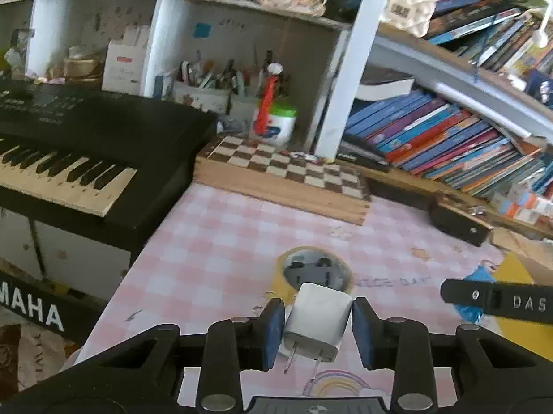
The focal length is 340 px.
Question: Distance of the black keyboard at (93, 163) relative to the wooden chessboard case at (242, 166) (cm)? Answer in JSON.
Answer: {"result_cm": 24.0}

